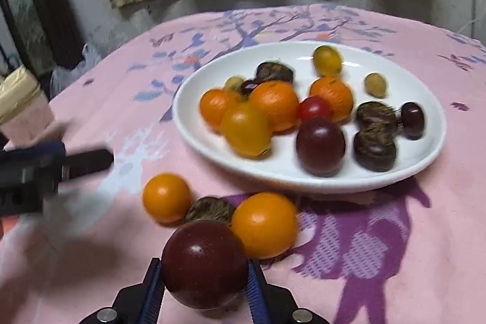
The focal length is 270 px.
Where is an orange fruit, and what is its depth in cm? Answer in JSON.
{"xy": [264, 221], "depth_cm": 13.5}
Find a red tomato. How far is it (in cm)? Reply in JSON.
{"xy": [315, 106], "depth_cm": 18.1}
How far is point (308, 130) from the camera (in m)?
0.161
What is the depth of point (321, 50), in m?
0.247
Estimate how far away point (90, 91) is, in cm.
42.1
